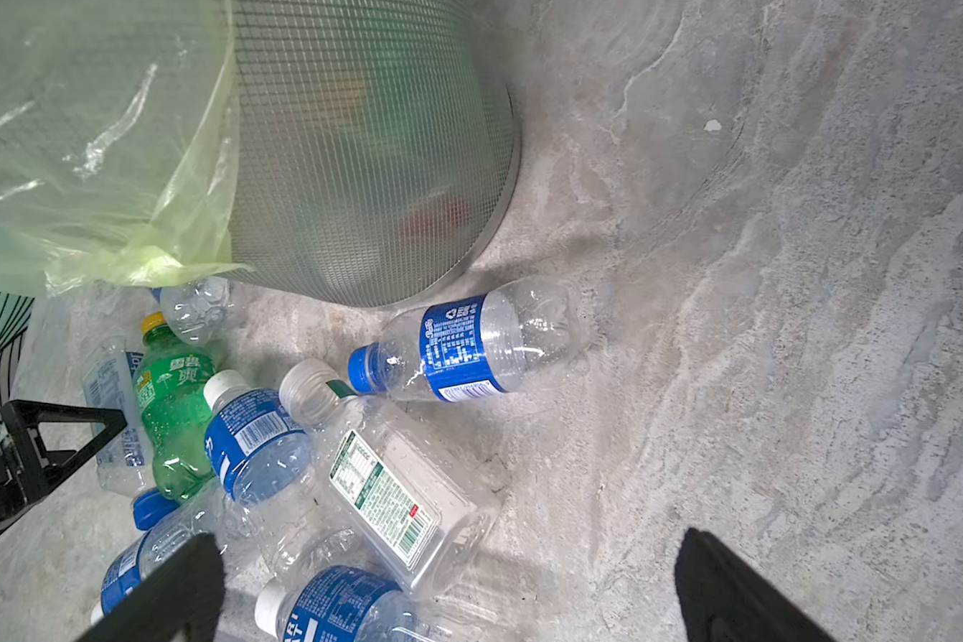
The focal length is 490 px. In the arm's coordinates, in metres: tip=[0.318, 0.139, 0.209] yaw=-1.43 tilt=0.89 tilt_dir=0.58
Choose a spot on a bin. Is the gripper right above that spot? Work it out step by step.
Bin: at (335, 82)
Where the gripper would land: (613, 489)
Gap right in the picture ≈ -0.057 m
Gap up in the picture ≈ 0.143 m
Picture right, in the arm's axes = (cos(yaw), sin(yaw)) = (cos(-1.43), sin(-1.43)) = (0.140, -0.990)
Picture up, in the arm's axes = (-sin(yaw), cos(yaw)) = (0.990, 0.140)
Move = gap right × picture right + gap up × picture up = -0.057 × (0.140, -0.990) + 0.143 × (0.990, 0.140) = (0.134, 0.076) m
Target = tip + move = (0.318, 0.139) + (0.134, 0.076) = (0.452, 0.215) m
Distance to move = √(0.134² + 0.076²) = 0.154 m
Lined up (within 0.02 m)? 0.154 ≥ 0.02, so no
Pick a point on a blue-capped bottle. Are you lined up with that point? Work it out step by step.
Blue-capped bottle: at (476, 345)
Where the gripper would land: (613, 489)
Gap right in the picture ≈ -0.054 m
Gap up in the picture ≈ 0.070 m
Picture right, in the arm's axes = (cos(yaw), sin(yaw)) = (cos(-1.43), sin(-1.43)) = (0.140, -0.990)
Picture up, in the arm's axes = (-sin(yaw), cos(yaw)) = (0.990, 0.140)
Move = gap right × picture right + gap up × picture up = -0.054 × (0.140, -0.990) + 0.070 × (0.990, 0.140) = (0.062, 0.063) m
Target = tip + move = (0.318, 0.139) + (0.062, 0.063) = (0.380, 0.202) m
Distance to move = √(0.062² + 0.063²) = 0.088 m
Lined up (within 0.02 m)? 0.088 ≥ 0.02, so no
